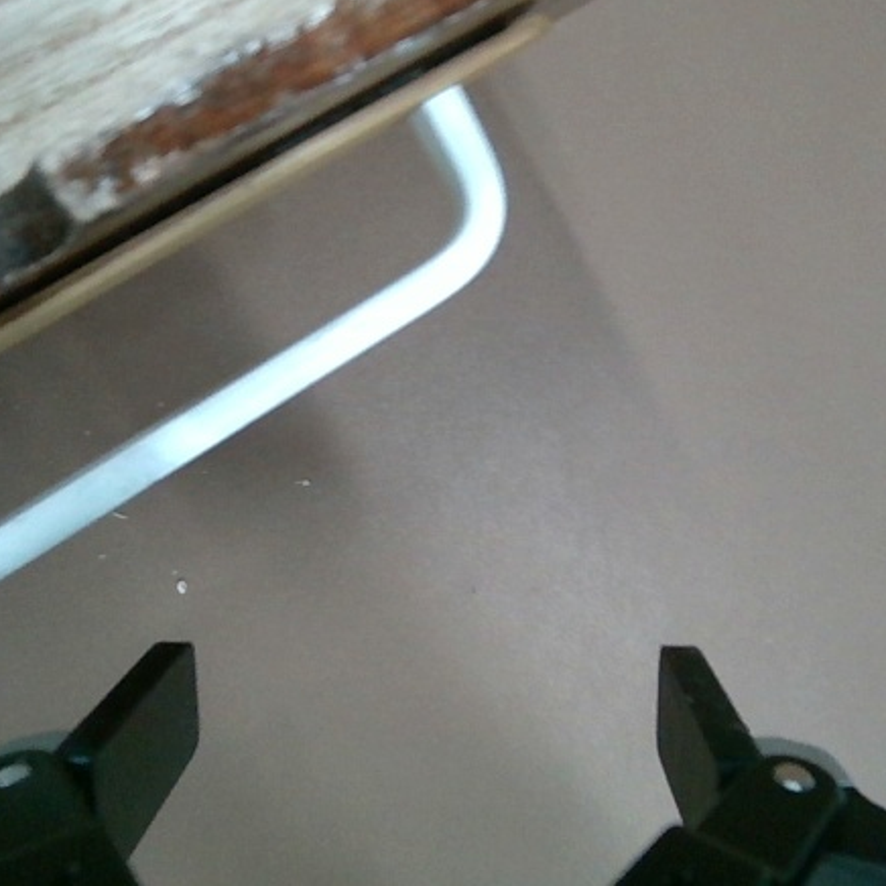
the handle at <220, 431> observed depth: 0.272 metres
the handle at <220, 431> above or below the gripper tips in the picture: above
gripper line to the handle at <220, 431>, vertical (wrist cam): up: 0.044 metres
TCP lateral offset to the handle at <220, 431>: left: 0.076 metres
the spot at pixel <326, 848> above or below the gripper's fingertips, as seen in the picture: below
